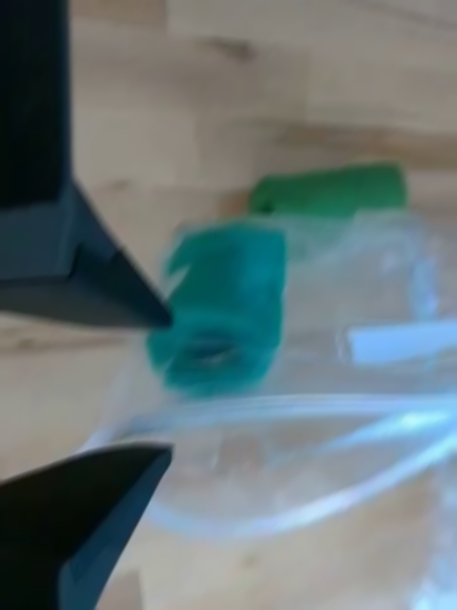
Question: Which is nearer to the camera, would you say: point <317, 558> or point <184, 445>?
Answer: point <184, 445>

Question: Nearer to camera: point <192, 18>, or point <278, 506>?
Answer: point <192, 18>

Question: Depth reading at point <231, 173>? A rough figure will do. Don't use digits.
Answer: twenty-eight centimetres

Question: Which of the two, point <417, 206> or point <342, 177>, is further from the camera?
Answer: point <417, 206>

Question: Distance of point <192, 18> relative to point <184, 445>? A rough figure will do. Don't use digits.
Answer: twenty-seven centimetres

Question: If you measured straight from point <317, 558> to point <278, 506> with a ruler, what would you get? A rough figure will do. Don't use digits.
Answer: seven centimetres

